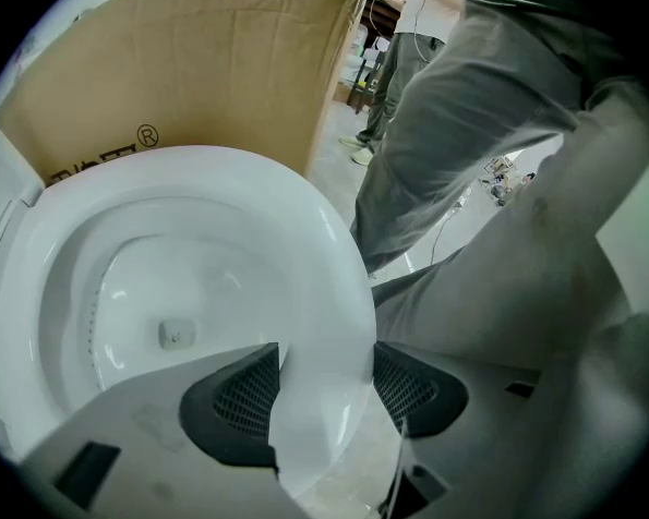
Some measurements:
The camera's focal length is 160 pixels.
- Which of these is closer to the viewer: point (x=269, y=367) or point (x=376, y=206)? Reply in plain English.
- Point (x=269, y=367) sits closer.
- Could you tell me how far apart point (x=269, y=367) and point (x=355, y=163) really are? Reply in plain English.
- That's roughly 117.9 cm.
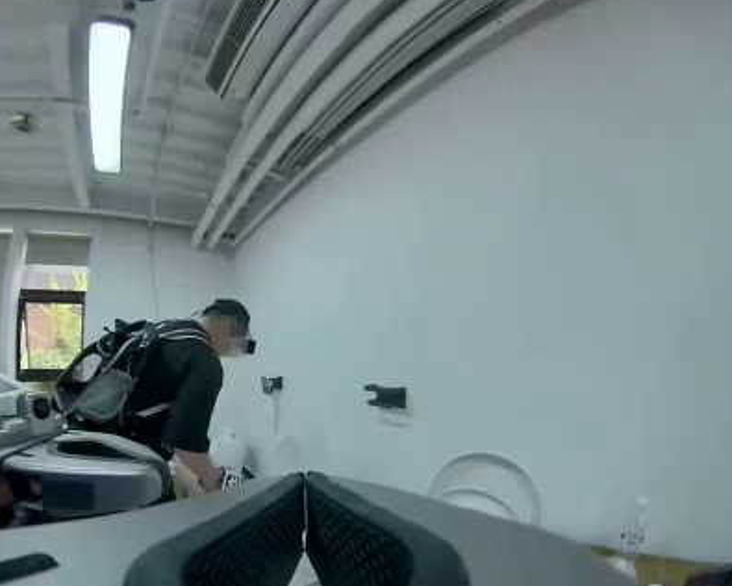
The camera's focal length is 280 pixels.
- Which of these is closer to the viewer: point (x=447, y=329) or point (x=156, y=147)? Reply in plain English.
- Point (x=447, y=329) sits closer.
- Could you tell me how far apart point (x=471, y=445) and point (x=99, y=199) really are? Reply in plain English.
- That's roughly 334.2 cm.
